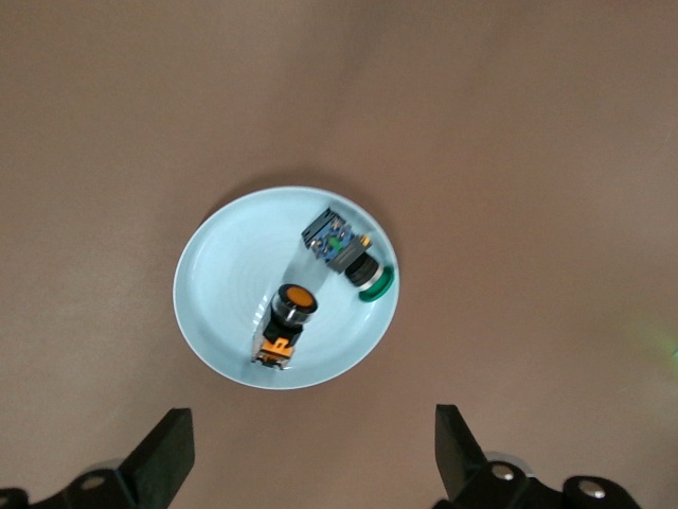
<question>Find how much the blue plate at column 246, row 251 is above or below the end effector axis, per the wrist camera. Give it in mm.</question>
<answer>53 mm up</answer>
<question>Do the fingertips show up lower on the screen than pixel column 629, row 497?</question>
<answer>No</answer>
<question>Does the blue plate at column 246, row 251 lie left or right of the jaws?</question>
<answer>Left</answer>
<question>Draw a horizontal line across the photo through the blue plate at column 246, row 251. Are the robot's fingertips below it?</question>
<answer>Yes</answer>
